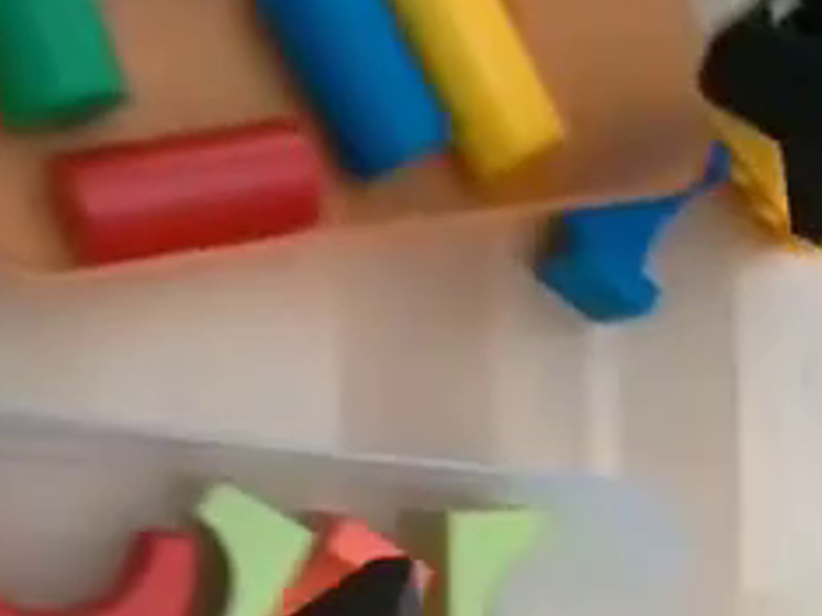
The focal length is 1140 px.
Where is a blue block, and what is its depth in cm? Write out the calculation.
Location: (320, 1)
Opposite edges: (299, 78), (397, 25)
Apparent span = √((397 − 299)² + (78 − 25)²) = 111 px
Real span ≈ 2.9 cm
Distance from the camera = focal length × real span / apparent span = 1140 × 2.9 / 111 = 29.8 cm
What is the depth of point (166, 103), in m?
0.298
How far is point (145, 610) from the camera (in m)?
0.264
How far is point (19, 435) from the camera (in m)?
0.280
